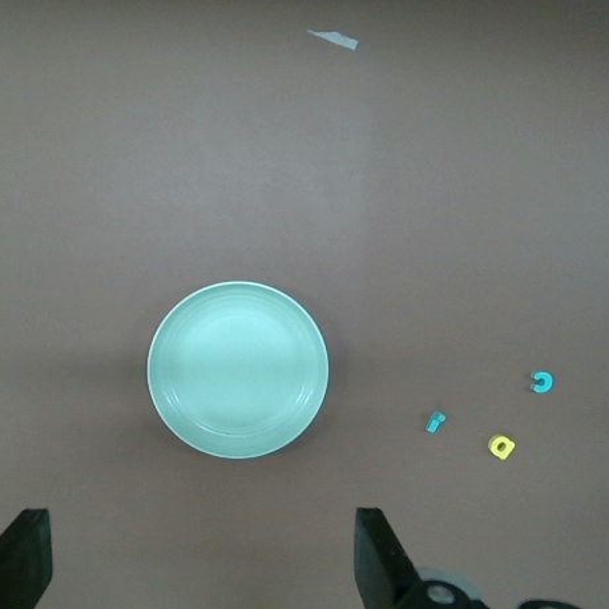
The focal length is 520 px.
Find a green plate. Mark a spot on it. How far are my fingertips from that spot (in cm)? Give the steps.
Where the fingertips would meet: pixel (204, 519), depth ~ 16.4 cm
Green plate: pixel (237, 359), depth ~ 58.6 cm
Forward = object depth - fingertip depth = 58.6 - 16.4 = 42.2 cm
Right of the fingertips ~ 1.1 cm
Down from the fingertips ~ -2.3 cm
Straight-line distance = sqrt(forward**2 + right**2 + down**2) = sqrt(42.2**2 + 1.1**2 + (-2.3)**2) = 42.3 cm
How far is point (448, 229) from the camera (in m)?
0.573
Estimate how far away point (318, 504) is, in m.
0.614
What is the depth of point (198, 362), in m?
0.585
